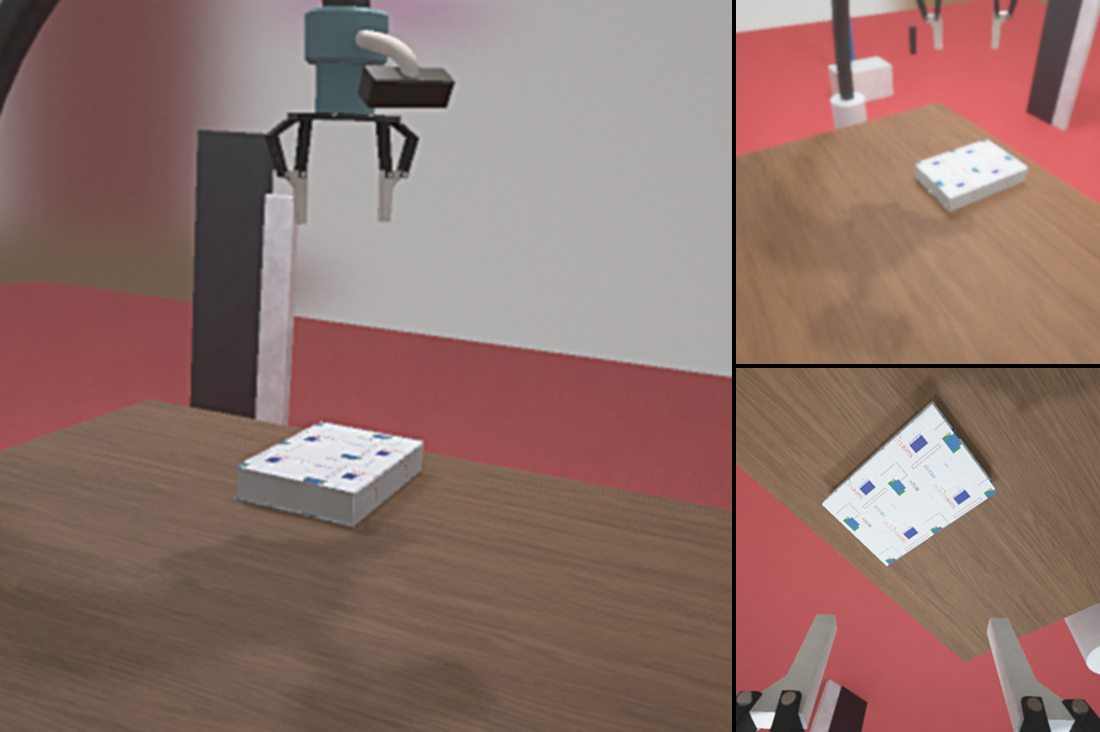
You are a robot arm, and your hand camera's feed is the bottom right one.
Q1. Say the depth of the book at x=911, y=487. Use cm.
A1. The book at x=911, y=487 sits about 33.9 centimetres away.

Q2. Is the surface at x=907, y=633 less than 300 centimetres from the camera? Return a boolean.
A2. True

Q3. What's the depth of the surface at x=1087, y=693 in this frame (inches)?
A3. I'd estimate 67.2 inches.

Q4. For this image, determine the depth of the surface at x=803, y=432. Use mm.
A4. It's about 341 millimetres away.

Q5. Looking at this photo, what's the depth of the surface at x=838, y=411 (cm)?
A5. It's about 32.6 centimetres away.

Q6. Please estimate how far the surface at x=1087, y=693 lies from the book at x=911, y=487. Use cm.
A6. They're about 189.9 centimetres apart.

